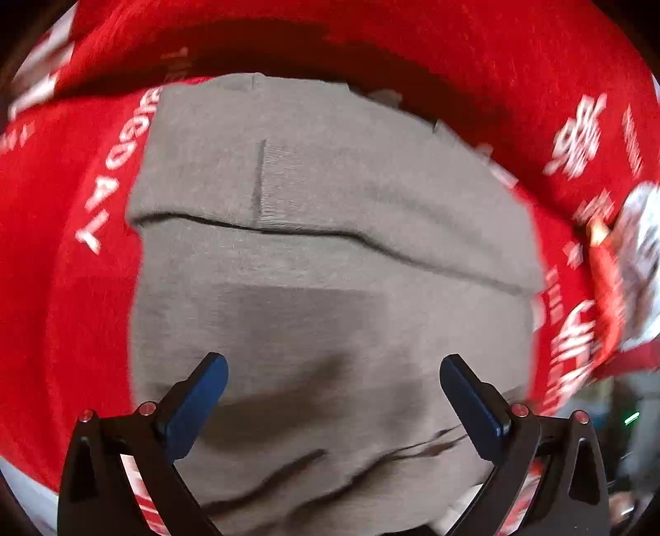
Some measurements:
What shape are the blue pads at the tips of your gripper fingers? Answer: The blue pads are roughly rectangular.
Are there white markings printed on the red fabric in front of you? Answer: Yes, the red fabric has white lettering and characters on it.
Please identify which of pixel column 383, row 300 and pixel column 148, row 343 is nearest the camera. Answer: pixel column 148, row 343
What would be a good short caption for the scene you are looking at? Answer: Gripper over a folded grey garment
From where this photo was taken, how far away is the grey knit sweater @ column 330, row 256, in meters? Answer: 0.18 meters
